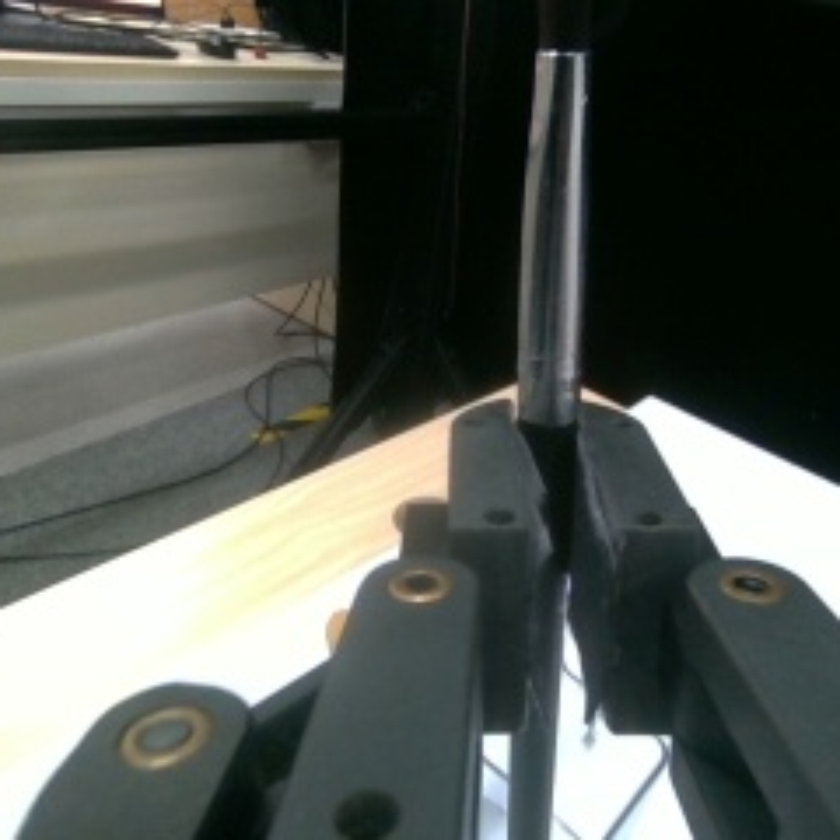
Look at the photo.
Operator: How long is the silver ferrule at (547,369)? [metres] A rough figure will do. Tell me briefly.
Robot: The physical length of the silver ferrule at (547,369) comes to roughly 0.04 metres.
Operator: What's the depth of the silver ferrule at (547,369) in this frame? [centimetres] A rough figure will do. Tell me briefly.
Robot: Seen from the camera, the silver ferrule at (547,369) lies at a depth of 10 centimetres.
